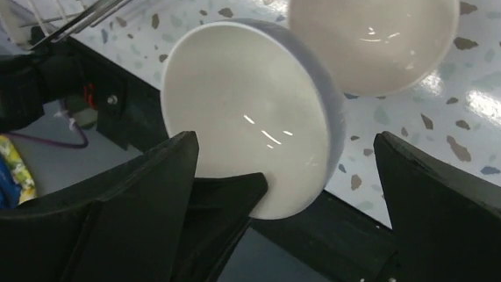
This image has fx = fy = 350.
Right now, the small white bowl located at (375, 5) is 19 cm from the gripper tips.
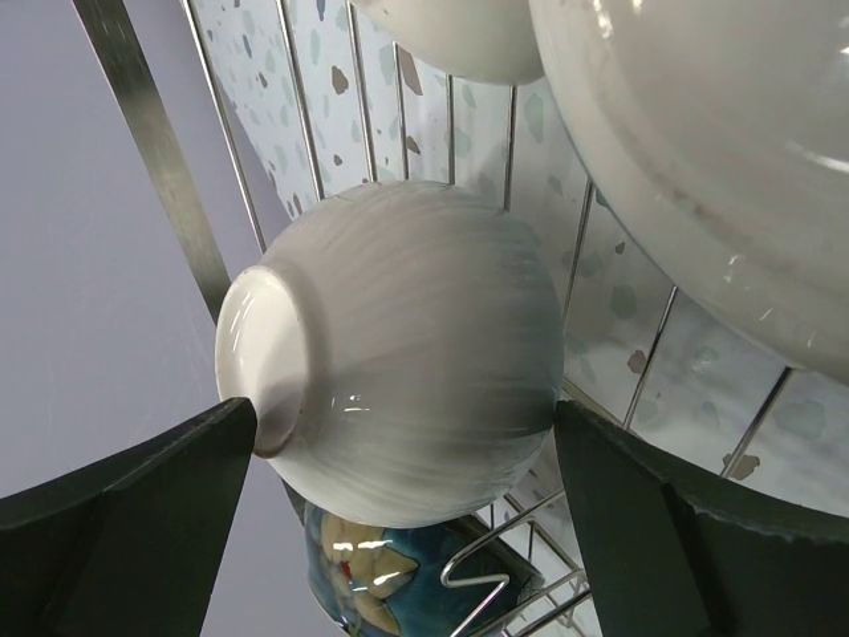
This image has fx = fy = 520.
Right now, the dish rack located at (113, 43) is 15 cm from the gripper tips.
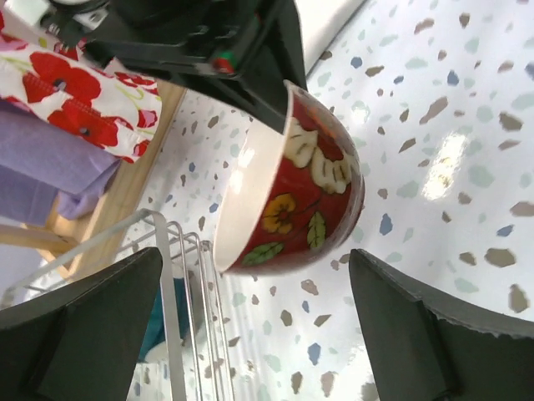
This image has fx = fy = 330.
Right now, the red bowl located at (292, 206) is 3 cm from the gripper tips.
